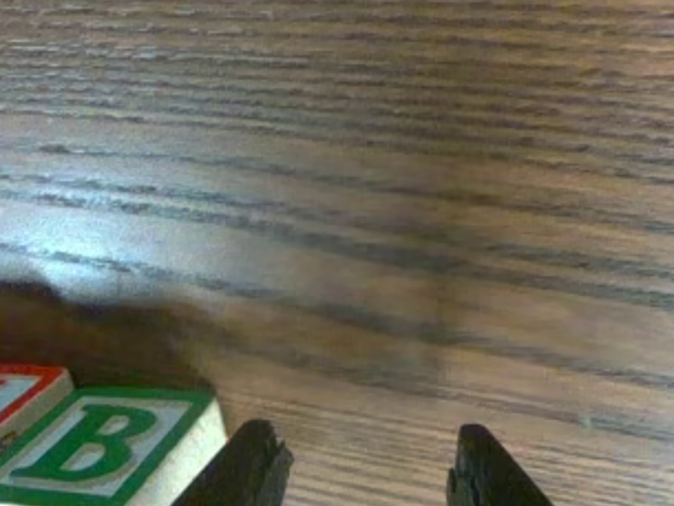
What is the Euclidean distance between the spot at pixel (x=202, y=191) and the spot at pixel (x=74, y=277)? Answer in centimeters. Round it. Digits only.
3
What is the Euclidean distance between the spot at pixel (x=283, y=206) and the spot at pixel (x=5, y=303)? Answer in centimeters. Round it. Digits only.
6
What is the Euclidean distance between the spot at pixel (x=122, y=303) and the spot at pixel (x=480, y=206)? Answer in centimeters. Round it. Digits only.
6
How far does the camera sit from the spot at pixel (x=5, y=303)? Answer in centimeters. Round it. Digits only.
13
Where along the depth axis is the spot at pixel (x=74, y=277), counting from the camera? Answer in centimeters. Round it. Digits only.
13
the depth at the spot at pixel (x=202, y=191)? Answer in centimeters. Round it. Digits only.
11
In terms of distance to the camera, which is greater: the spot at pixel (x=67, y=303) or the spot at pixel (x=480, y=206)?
spot at pixel (x=67, y=303)
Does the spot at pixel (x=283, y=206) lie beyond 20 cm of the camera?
no
